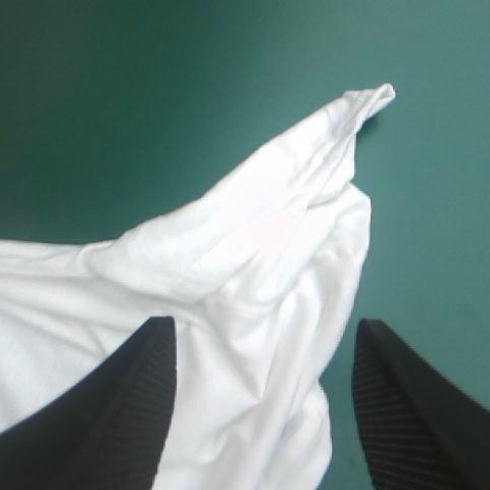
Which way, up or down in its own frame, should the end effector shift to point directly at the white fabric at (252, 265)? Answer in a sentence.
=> To aim directly at the white fabric at (252, 265), the end effector must shift, in its own frame, down.
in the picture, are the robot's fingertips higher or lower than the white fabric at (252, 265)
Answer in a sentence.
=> The robot's fingertips are lower in the picture.
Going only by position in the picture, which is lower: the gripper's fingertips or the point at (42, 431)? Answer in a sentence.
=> In the picture, the point at (42, 431) appears lower than the gripper's fingertips.
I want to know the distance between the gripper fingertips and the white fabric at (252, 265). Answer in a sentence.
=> The distance from the fingertips to the white fabric at (252, 265) is 0.158 m.
